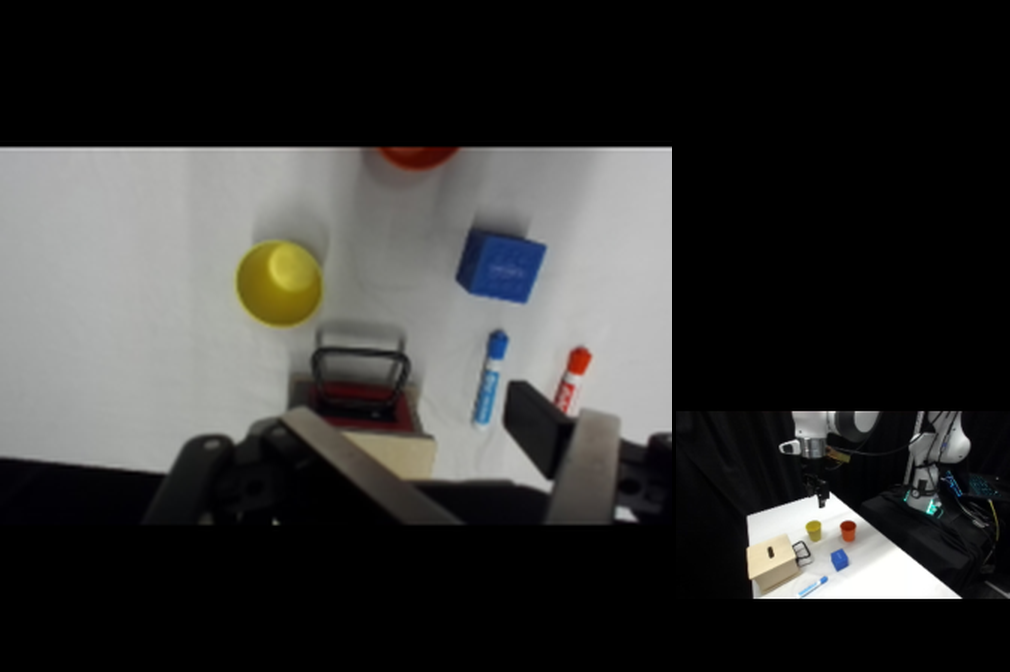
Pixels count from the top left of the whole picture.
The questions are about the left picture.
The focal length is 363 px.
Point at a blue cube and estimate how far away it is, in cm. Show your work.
Pixel: (502, 265)
Edges: (489, 297), (509, 234)
Apparent size = √((509 − 489)² + (297 − 234)²) = 66 px
Actual size ≈ 5.7 cm
Depth = focal length × actual size ÷ apparent size = 363 × 5.7 ÷ 66 = 31.3 cm
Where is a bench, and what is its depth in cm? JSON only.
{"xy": [121, 301], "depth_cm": 41.7}
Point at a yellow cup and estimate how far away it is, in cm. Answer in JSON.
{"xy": [280, 283], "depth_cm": 39.5}
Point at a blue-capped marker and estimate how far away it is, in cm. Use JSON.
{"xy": [490, 376], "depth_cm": 40.3}
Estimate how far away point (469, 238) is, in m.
0.360
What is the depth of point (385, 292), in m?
0.394
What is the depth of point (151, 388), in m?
0.458
